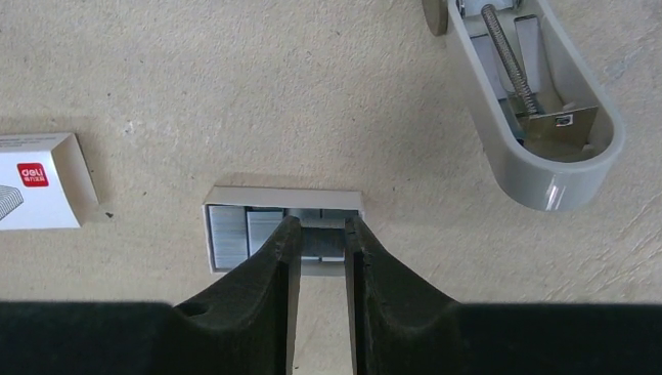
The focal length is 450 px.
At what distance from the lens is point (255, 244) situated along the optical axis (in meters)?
0.16

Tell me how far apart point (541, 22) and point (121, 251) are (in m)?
0.16

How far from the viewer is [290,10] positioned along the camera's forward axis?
0.441ft

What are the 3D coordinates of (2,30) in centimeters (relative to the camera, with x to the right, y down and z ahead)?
(-10.4, -5.0, 13.7)

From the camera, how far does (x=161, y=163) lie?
6.21 inches

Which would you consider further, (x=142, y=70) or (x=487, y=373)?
(x=142, y=70)

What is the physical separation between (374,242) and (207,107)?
0.07 m

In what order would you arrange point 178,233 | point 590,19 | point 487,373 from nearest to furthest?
point 487,373 → point 590,19 → point 178,233

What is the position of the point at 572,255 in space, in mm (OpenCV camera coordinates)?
(95, 27, 175)

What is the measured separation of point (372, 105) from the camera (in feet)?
0.48

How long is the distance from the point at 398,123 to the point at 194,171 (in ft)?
0.24

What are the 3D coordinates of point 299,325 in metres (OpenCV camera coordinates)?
(-0.014, 0.059, 0.193)

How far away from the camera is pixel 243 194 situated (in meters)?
0.16

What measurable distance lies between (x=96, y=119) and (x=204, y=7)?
55mm

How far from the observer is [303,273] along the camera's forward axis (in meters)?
0.17

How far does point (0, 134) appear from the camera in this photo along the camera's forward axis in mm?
153

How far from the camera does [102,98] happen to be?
147mm

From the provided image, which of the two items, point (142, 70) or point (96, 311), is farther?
point (142, 70)

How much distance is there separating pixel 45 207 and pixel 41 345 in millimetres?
137

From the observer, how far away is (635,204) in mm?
164

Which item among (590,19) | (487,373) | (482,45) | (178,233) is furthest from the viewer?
(178,233)

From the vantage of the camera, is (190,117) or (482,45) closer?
(482,45)
